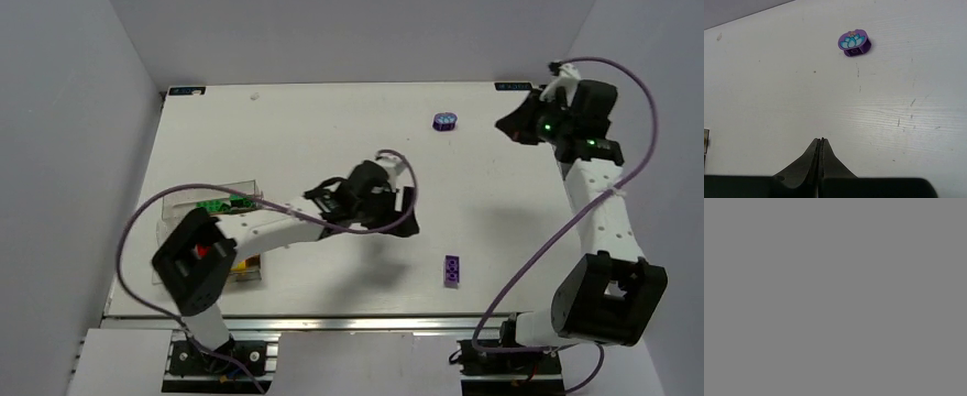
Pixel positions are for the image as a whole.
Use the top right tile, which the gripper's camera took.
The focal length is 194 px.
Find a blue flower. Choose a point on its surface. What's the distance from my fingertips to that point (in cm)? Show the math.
Where the fingertips would meet: at (821, 143), depth ≈ 14.9 cm
Blue flower: at (854, 43), depth ≈ 38.7 cm
Ahead = object depth - fingertip depth = 38.7 - 14.9 = 23.8 cm
Right of the fingertips ≈ 5.6 cm
Down from the fingertips ≈ -17.4 cm
Distance = √(ahead² + right² + down²) = √(23.8² + 5.6² + (-17.4)²) = 30.0 cm
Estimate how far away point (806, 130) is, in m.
0.446
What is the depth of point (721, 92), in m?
0.637
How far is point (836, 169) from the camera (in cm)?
8.8
